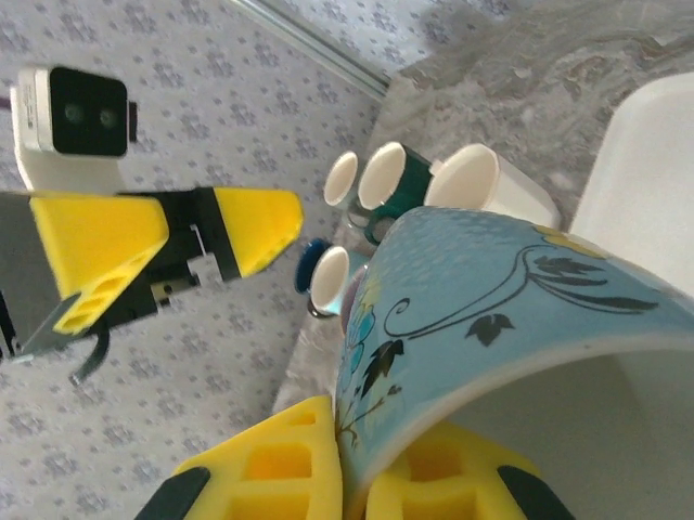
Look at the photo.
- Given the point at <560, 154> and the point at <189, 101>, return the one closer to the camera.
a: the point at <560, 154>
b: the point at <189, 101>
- a
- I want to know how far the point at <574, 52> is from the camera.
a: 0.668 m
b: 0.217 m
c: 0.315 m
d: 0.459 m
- d
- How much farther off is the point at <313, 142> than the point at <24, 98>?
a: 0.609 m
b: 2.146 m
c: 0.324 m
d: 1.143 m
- a
